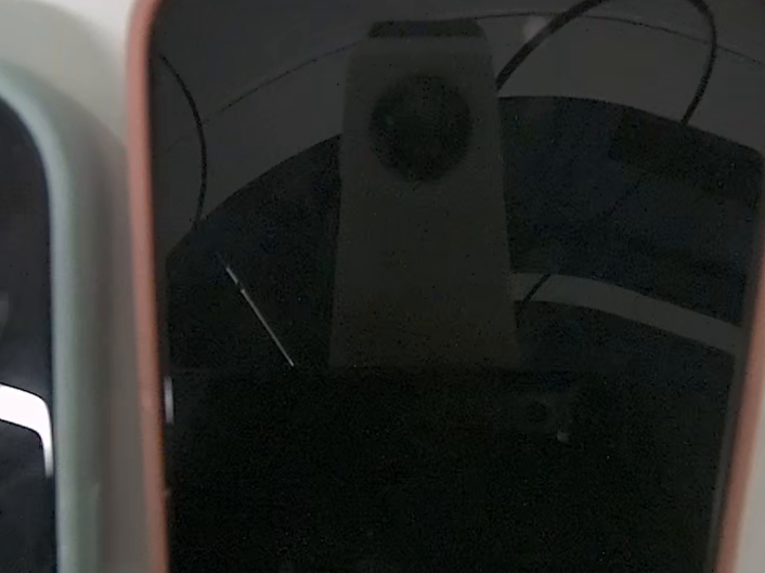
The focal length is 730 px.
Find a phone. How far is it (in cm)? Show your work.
Pixel: (462, 153)
Endpoints: (146, 458), (748, 458)
Apparent size = 748 − 146 = 602 px
True size ≈ 7.6 cm
Depth = focal length × true size ÷ apparent size = 730 × 7.6 ÷ 602 = 9.2 cm
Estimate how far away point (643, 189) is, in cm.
8.5
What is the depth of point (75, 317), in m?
0.09
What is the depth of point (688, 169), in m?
0.08
